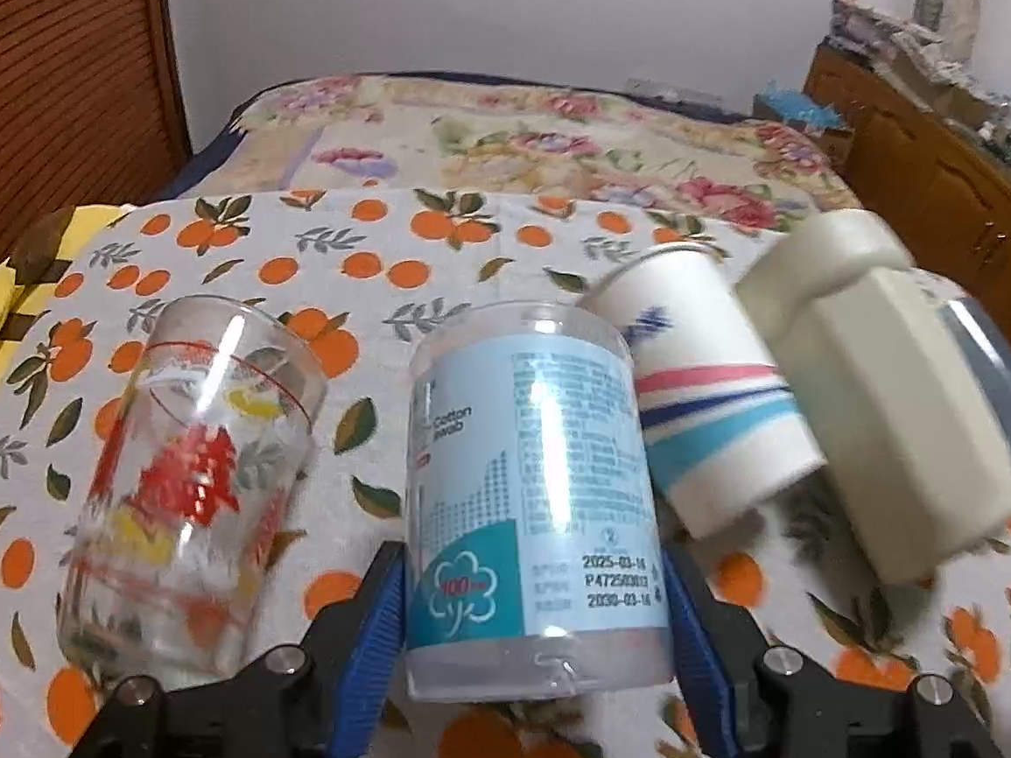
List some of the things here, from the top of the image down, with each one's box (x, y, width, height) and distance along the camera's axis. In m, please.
1. floral bed: [186, 75, 671, 154]; 0.838 m
2. striped paper cup: [580, 243, 245, 294]; 0.152 m
3. clear drinking glass: [59, 295, 267, 389]; 0.117 m

